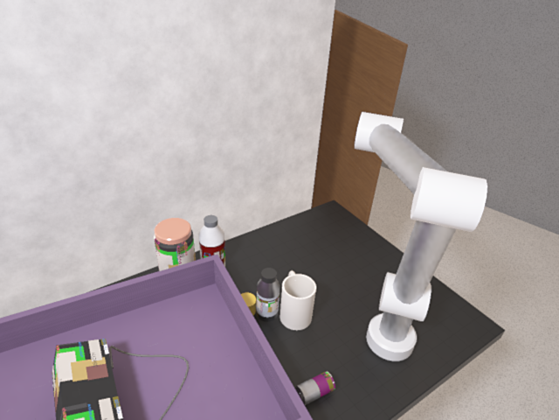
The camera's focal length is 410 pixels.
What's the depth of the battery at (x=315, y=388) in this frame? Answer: ~0.695 metres
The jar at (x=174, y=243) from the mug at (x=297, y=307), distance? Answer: ~0.279 metres
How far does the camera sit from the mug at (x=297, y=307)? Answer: ~0.788 metres
